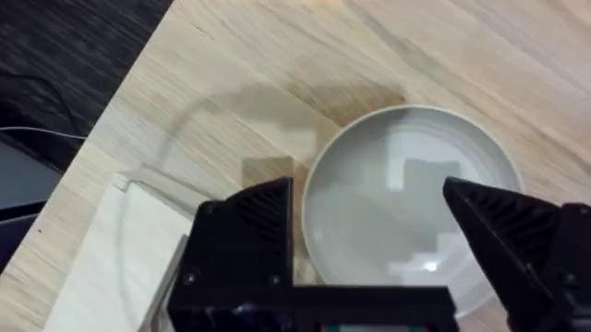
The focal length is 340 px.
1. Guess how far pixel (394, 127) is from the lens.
0.285 meters
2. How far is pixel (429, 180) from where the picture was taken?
0.286 meters
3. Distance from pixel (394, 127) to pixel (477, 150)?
0.072 meters
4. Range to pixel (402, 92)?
0.284 meters
